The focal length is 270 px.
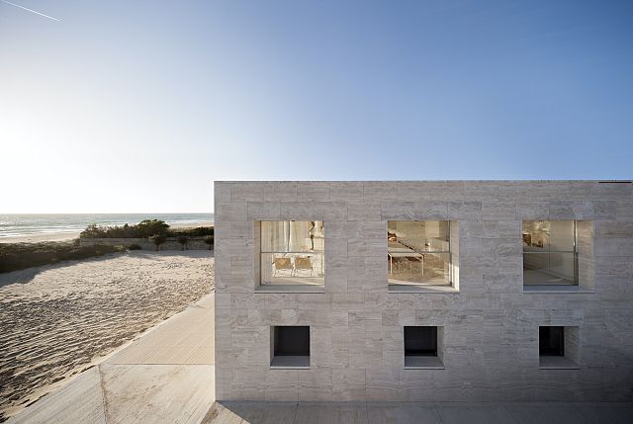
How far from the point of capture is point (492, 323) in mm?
6926

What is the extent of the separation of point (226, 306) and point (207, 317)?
8005mm

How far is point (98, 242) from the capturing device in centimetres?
3953

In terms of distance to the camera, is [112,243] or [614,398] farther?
[112,243]

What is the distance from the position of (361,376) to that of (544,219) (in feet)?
20.5

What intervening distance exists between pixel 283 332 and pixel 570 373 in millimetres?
7708

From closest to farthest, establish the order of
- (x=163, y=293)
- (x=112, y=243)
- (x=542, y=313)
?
(x=542, y=313) → (x=163, y=293) → (x=112, y=243)

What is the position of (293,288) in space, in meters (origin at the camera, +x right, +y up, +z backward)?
(-0.63, -2.08, -7.25)

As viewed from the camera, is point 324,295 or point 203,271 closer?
point 324,295

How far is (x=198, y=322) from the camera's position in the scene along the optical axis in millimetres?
12984

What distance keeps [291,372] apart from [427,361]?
3725mm

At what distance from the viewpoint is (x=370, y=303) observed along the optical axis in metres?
6.94

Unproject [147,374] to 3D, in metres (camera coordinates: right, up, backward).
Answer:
(-5.50, -5.29, -8.68)

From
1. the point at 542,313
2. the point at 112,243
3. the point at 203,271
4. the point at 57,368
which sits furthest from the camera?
the point at 112,243

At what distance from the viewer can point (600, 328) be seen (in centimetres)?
690

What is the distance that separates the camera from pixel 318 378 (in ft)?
23.0

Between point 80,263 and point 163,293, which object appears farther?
point 80,263

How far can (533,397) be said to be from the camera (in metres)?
6.95

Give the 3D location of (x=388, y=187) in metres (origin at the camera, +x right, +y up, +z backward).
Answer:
(1.86, 0.64, -6.90)

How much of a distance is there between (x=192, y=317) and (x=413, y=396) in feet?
37.0

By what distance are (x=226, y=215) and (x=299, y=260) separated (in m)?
2.31

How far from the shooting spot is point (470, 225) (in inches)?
273

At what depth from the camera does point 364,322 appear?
273 inches
